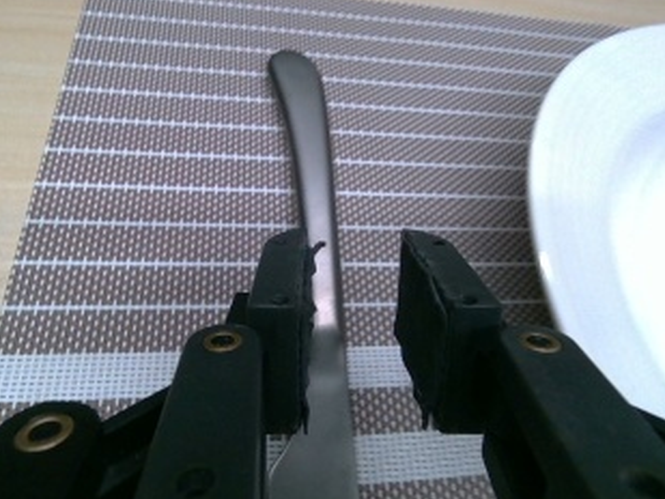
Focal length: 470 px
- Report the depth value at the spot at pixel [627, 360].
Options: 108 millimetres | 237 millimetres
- 108 millimetres
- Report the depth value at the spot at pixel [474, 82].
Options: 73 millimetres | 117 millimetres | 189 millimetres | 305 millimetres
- 189 millimetres
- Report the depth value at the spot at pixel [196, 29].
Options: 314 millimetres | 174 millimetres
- 174 millimetres
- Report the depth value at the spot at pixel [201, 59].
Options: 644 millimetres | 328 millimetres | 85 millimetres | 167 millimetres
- 167 millimetres
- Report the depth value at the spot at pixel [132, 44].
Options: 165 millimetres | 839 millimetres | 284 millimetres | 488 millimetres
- 165 millimetres
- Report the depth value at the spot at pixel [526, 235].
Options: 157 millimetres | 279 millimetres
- 157 millimetres
